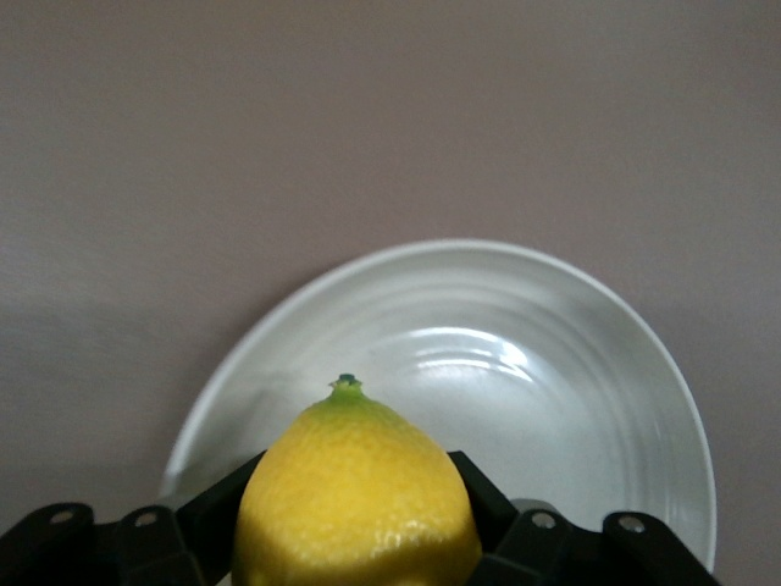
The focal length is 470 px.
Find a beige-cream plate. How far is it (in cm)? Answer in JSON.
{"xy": [549, 366], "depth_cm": 18.3}
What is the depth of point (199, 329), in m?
0.163
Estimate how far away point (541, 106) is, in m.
0.198
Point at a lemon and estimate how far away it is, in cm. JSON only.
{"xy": [353, 488], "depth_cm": 10.1}
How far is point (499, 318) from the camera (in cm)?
17.6
